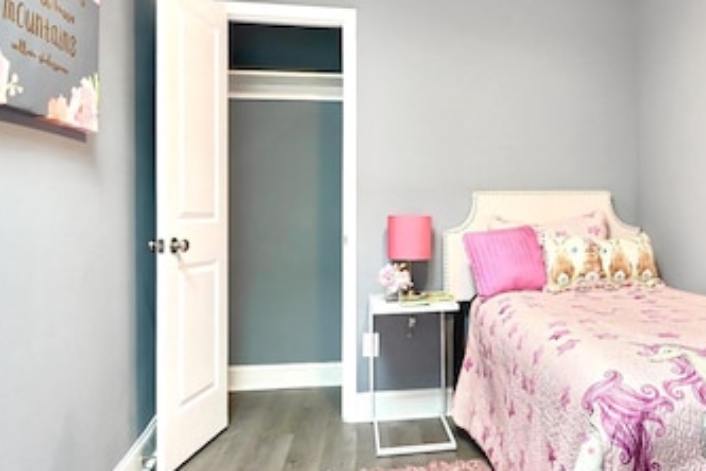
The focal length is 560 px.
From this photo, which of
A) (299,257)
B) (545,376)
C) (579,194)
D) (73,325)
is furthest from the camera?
(299,257)

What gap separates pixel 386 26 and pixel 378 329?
1675mm

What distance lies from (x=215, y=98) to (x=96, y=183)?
933 millimetres

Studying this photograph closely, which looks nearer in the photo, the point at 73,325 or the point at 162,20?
the point at 73,325

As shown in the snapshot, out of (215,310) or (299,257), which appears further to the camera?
(299,257)

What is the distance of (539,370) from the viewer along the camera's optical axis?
1.62 metres

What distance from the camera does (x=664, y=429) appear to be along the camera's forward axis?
44.2 inches

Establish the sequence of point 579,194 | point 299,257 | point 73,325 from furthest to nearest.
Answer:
point 299,257 → point 579,194 → point 73,325

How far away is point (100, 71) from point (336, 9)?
1.31m

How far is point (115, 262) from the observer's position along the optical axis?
8.02 feet

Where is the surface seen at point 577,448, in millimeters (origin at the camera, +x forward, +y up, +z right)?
(1246, -501, 532)

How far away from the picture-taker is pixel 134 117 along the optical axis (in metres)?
2.65

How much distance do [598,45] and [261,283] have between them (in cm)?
260

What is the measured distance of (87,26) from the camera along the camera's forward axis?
206cm

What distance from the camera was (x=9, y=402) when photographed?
66.5 inches

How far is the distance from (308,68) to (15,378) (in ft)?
8.98

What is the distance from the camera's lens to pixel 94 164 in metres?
2.23

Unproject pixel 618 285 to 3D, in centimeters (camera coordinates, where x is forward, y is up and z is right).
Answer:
(257, -25, 132)

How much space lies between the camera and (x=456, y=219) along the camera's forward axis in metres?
3.10

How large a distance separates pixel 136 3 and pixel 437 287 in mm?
1959

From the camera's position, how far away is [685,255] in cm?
253

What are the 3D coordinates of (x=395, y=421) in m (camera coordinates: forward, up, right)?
(3.13, -1.01, 0.27)

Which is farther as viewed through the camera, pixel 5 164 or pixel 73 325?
pixel 73 325
